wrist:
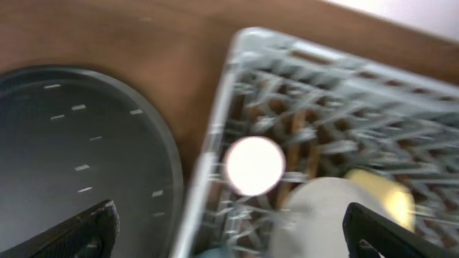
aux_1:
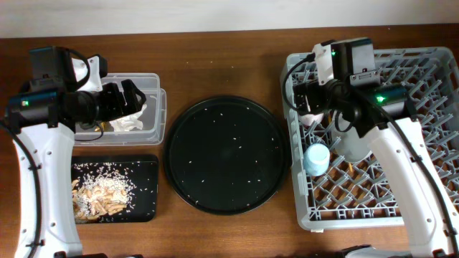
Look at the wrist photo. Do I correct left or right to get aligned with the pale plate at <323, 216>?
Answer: Right, I think.
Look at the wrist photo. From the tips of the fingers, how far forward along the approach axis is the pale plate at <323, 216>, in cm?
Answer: 14.3 centimeters in the pointing direction.
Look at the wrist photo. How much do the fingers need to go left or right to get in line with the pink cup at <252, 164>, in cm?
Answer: 2.6 centimeters right.
